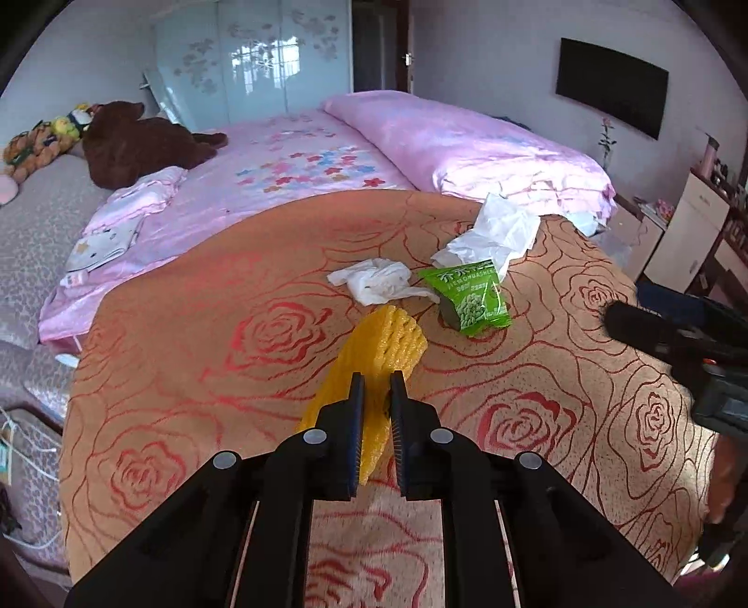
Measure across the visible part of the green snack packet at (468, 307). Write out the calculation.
True span ≈ 4.8 cm
Edges: (455, 266), (476, 333)
Span in pixels = √((476 − 455)² + (333 − 266)²) = 70 px
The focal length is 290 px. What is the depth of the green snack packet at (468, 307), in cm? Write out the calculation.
Depth = focal length × true span ÷ span in pixels = 290 × 4.8 ÷ 70 = 19.9 cm
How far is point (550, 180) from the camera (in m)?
0.62
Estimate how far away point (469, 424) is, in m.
0.15
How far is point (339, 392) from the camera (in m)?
0.12
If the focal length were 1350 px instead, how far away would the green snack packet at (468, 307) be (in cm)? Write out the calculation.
Depth = focal length × true span ÷ span in pixels = 1350 × 4.8 ÷ 70 = 92.6 cm
